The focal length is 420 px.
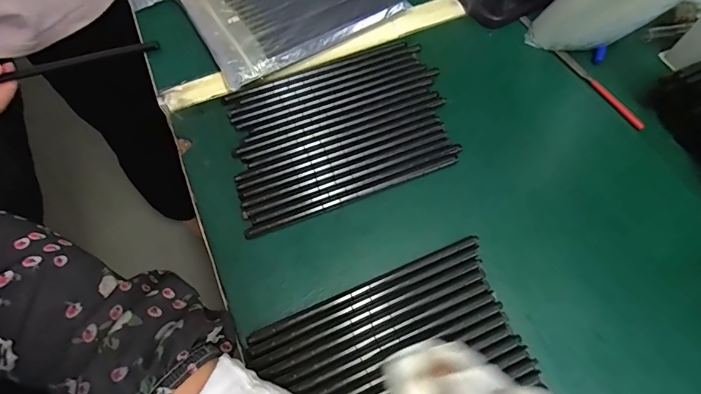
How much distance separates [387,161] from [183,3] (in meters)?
0.26

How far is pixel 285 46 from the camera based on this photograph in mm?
381

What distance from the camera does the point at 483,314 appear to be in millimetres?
283

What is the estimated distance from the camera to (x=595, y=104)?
416 millimetres

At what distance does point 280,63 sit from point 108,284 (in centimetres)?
22.9

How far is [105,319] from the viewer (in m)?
0.23

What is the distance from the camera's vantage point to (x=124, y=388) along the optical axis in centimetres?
21.1

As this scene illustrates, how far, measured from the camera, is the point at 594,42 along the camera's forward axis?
37.9cm

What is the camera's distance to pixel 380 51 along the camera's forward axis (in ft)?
1.28

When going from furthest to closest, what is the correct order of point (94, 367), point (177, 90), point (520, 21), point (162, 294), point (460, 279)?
1. point (520, 21)
2. point (177, 90)
3. point (460, 279)
4. point (162, 294)
5. point (94, 367)

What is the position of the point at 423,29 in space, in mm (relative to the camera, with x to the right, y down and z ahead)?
(73, -166, 418)

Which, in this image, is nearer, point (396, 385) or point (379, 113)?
point (396, 385)

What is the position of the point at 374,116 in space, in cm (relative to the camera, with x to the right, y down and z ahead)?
(2.1, -6.8, 35.7)

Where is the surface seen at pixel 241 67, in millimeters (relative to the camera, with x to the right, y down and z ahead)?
(-93, -111, 361)

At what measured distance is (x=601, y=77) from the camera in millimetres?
421

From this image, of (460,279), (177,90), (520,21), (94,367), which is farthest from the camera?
(520,21)

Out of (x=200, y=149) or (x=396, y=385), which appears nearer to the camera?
(x=396, y=385)

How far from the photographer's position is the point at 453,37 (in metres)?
0.41

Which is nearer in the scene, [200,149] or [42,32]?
[200,149]

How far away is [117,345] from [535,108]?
411mm

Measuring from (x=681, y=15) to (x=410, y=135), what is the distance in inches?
11.61

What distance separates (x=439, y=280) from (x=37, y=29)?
0.47 metres

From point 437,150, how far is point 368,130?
0.06 meters
